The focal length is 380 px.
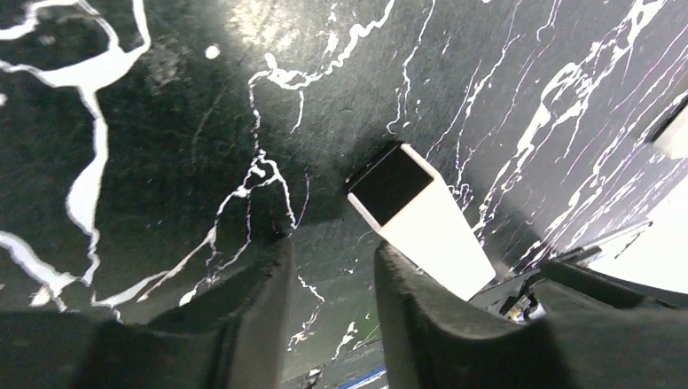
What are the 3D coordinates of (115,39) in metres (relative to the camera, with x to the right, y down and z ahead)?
(-0.045, -0.031, 0.075)

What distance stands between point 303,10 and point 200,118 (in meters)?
0.036

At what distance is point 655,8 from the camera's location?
18.4 cm

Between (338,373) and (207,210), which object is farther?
(338,373)

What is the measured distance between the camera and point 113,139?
87 mm

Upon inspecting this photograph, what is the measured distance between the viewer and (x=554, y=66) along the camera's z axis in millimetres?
169

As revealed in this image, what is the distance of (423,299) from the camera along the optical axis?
0.281 feet

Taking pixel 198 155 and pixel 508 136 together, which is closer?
pixel 198 155

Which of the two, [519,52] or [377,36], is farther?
[519,52]

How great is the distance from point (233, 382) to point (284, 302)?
0.059 meters

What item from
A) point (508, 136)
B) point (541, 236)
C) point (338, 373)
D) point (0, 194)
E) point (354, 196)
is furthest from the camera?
point (541, 236)

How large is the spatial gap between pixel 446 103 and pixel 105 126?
0.112 metres

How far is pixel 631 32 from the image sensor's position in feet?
0.613

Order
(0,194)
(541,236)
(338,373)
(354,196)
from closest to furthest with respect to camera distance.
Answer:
(0,194), (354,196), (338,373), (541,236)

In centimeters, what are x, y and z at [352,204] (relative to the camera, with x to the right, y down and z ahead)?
(0.3, 0.4, 14.4)

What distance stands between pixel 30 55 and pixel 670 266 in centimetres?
85.3

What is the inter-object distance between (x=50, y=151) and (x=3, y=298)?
0.048 metres

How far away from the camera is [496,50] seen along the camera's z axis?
5.54 inches

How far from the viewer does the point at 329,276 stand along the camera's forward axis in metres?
0.183

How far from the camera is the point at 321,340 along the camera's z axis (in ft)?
0.755

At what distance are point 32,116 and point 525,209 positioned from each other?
0.277 meters

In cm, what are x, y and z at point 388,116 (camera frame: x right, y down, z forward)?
(1.5, -2.7, 13.2)

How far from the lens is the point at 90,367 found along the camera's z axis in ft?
0.107
